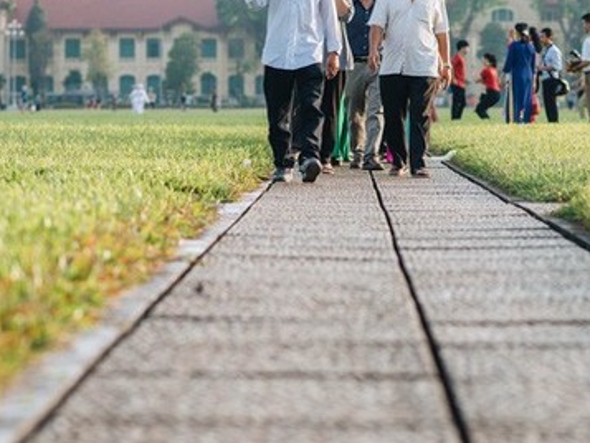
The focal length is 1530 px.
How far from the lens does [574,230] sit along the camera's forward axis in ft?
23.3

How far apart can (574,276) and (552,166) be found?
5915 mm

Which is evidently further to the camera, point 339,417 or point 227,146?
point 227,146

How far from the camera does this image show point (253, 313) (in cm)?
450

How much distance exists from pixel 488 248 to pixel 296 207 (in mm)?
2391

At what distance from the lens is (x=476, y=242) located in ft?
21.9

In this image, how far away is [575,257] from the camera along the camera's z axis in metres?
6.00

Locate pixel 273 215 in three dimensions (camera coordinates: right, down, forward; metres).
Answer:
(-0.11, -0.03, 8.00)

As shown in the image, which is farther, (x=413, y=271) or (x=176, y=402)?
(x=413, y=271)

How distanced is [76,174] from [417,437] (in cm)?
634

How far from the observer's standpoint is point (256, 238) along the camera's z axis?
669cm

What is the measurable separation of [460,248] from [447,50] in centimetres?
570

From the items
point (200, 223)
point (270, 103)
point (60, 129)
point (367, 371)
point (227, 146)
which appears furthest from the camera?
point (60, 129)

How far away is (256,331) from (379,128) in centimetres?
872

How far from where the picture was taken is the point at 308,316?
4.44 metres

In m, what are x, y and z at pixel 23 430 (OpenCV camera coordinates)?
(-0.52, 0.40, 2.93)

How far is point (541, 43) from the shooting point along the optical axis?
2691 cm

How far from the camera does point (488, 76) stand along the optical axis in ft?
105

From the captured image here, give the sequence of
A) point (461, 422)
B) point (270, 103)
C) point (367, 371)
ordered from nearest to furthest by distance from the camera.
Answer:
point (461, 422), point (367, 371), point (270, 103)

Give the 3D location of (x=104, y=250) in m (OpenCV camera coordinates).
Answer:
(-0.63, 0.10, 5.12)

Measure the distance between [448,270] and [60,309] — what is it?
1894mm

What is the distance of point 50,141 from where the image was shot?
1707 cm
